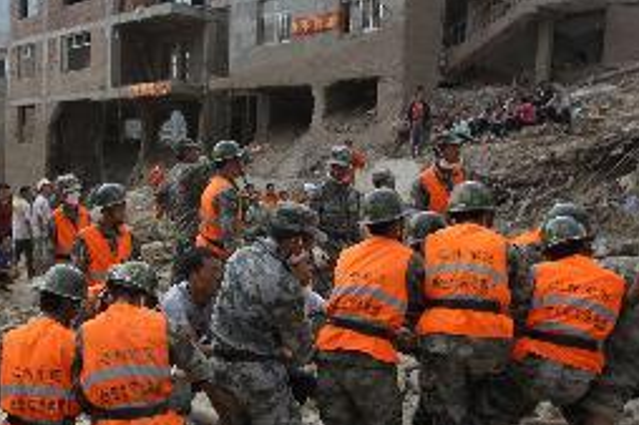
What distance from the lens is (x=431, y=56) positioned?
20127 mm

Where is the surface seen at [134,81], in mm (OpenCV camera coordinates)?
(-7339, -5194, 27090)

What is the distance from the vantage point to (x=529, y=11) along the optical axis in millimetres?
21181

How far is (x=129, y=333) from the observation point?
3.52m

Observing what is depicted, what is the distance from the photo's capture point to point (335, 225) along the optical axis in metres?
8.39

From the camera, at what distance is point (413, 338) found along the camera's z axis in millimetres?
4645

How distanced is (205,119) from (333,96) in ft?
17.4

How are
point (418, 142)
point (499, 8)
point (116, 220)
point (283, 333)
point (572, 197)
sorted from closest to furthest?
1. point (283, 333)
2. point (116, 220)
3. point (572, 197)
4. point (418, 142)
5. point (499, 8)

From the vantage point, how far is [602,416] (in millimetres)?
4797

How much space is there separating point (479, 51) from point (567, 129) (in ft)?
27.7

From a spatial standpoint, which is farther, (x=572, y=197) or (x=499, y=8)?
(x=499, y=8)

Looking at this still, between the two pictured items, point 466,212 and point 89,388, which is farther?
point 466,212

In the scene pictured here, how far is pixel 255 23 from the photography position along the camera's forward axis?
2220 cm

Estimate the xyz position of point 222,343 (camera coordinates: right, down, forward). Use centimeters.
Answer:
(-59, 78, 419)

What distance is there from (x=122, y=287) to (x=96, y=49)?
24.8 metres

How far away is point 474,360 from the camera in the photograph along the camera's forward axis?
446 cm

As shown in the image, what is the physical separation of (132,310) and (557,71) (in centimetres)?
2093

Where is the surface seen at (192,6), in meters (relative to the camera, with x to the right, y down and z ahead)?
(-4.54, -7.29, 24.53)

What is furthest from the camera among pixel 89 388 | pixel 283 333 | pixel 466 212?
pixel 466 212

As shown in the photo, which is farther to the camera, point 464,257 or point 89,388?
point 464,257

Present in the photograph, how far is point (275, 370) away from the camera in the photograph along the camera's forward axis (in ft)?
13.6

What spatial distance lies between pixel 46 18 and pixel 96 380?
28.2 m

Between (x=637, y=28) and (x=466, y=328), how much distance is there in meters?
19.8
